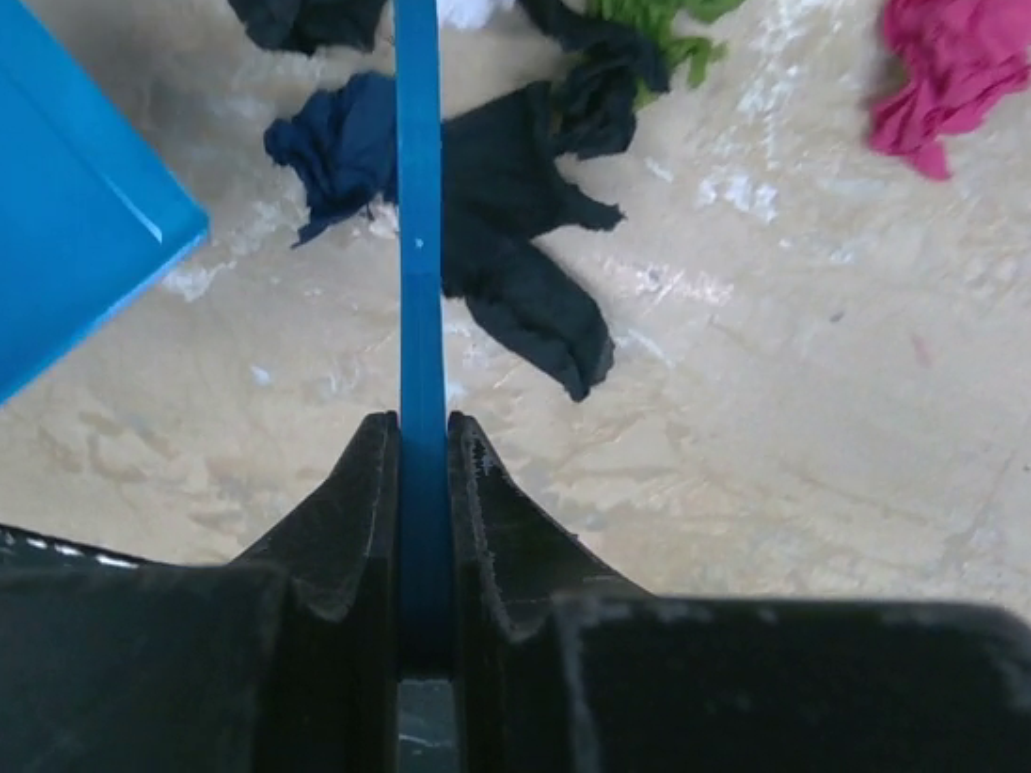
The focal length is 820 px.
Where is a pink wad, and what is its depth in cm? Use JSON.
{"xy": [964, 34], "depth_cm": 23.5}
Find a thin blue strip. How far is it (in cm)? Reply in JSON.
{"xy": [426, 495], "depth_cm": 10.4}
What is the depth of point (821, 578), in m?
0.35
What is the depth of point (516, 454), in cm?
33.1
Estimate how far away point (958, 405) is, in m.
0.31
